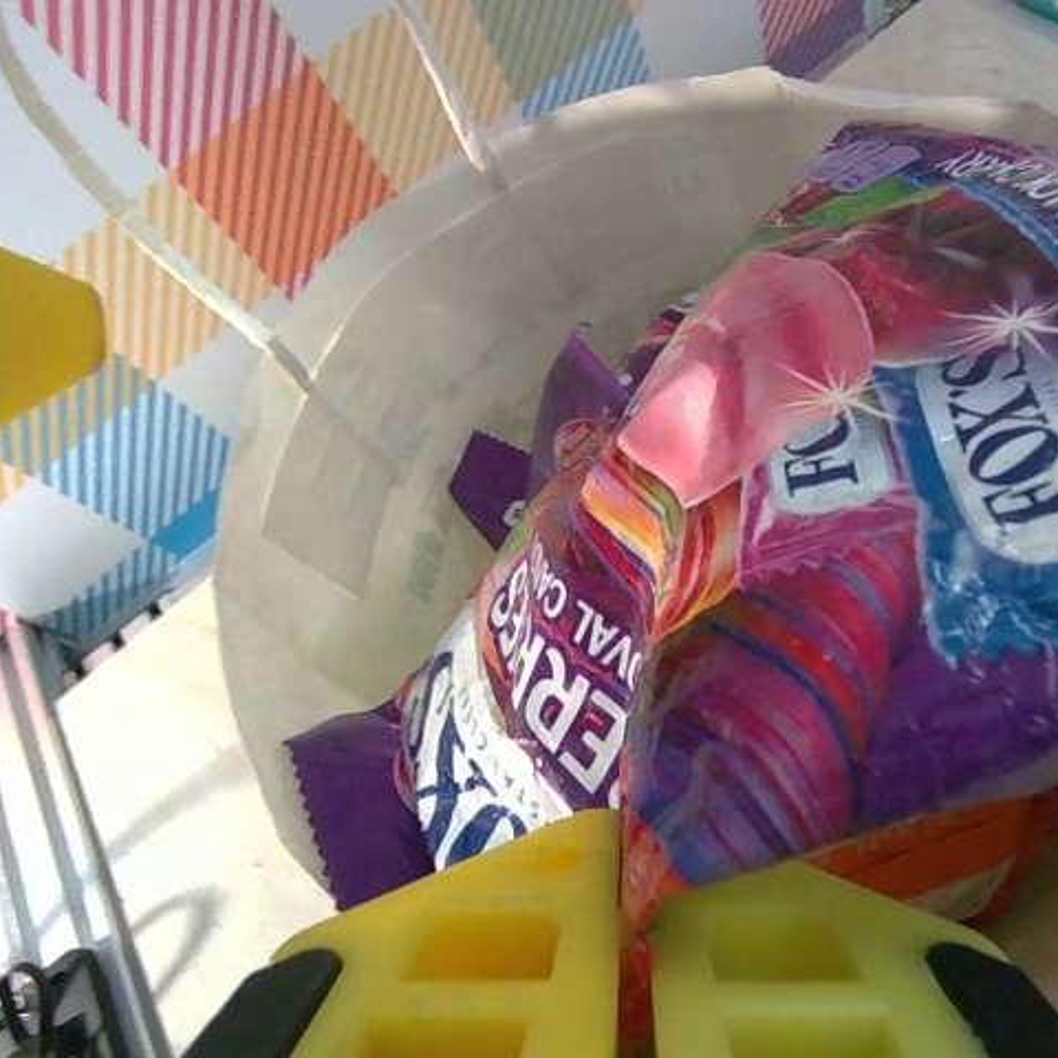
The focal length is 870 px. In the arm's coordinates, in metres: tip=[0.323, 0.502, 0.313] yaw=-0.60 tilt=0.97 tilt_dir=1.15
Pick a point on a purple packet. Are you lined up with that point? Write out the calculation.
Purple packet: pixel (915, 596)
Where the gripper would land if it went straight down: (812, 957)
Error right in the image ≈ 0.031 m
Error up in the image ≈ 0.015 m
Image right, in the arm's axes = (cos(yaw), sin(yaw)) = (cos(-0.60), sin(-0.60)) = (0.825, -0.565)
Image up, in the arm's axes = (-sin(yaw), cos(yaw)) = (0.565, 0.825)
Move = error right × image right + error up × image up = 0.031 × (0.825, -0.565) + 0.015 × (0.565, 0.825) = (0.034, -0.005) m
New position = tip + move = (0.323, 0.502) + (0.034, -0.005) = (0.357, 0.497) m
Distance to move = √(0.034² + (-0.005)²) = 0.034 m
Lined up (within 0.02 m)? 0.034 ≥ 0.02, so no
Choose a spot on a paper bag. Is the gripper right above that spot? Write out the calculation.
Paper bag: pixel (342, 463)
Where the gripper would land if it went straight down: (812, 957)
Error right in the image ≈ -0.091 m
Error up in the image ≈ 0.107 m
Image right, in the arm's axes = (cos(yaw), sin(yaw)) = (cos(-0.60), sin(-0.60)) = (0.825, -0.565)
Image up, in the arm's axes = (-sin(yaw), cos(yaw)) = (0.565, 0.825)
Move = error right × image right + error up × image up = -0.091 × (0.825, -0.565) + 0.107 × (0.565, 0.825) = (-0.015, 0.140) m
New position = tip + move = (0.323, 0.502) + (-0.015, 0.140) = (0.308, 0.642) m
Distance to move = √((-0.015)² + 0.140²) = 0.141 m
Lined up (within 0.02 m)? 0.141 ≥ 0.02, so no
